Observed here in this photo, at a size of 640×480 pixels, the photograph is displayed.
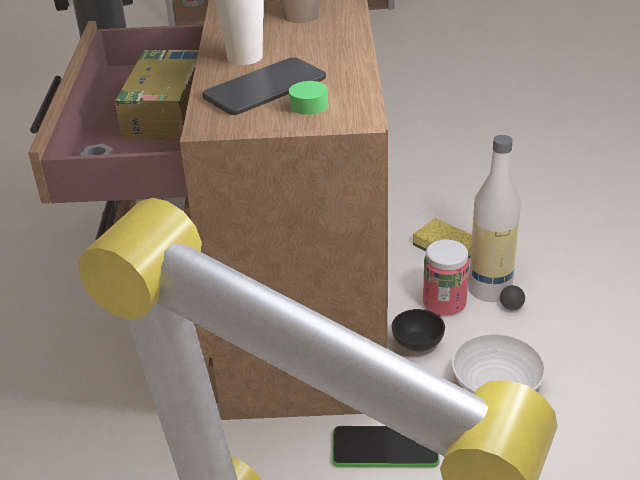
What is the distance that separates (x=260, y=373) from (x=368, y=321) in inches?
7.19

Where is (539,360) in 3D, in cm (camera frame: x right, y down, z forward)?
(33.8, 18.6, 142.7)

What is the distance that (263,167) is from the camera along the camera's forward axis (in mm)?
1141

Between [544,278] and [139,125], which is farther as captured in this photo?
[544,278]

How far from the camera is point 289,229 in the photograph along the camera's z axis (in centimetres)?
119.7

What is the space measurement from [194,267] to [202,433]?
0.743 ft

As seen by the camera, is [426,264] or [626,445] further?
[426,264]

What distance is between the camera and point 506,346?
147.1cm

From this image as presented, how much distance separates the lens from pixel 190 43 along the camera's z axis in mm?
1493

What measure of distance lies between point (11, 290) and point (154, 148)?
1.825ft

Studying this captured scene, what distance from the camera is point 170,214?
911mm

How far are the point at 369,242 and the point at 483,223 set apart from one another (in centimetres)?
36.4

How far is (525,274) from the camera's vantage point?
165.7cm

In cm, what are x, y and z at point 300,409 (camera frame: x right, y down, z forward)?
(-2.9, 25.5, 139.3)

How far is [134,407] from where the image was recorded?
4.699 ft

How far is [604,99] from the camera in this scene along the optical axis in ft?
7.13

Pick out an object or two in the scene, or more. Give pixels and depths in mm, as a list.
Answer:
- phone (261, 85): 1214 mm
- jar (445, 277): 1520 mm
